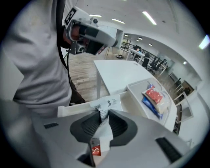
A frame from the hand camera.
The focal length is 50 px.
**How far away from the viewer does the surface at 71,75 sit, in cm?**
130.3

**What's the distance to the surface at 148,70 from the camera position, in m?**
2.284

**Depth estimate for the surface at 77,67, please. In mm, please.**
1575

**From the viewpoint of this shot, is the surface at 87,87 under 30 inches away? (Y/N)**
N.

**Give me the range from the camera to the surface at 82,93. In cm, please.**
101.3

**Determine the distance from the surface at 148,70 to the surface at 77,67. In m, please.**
3.546

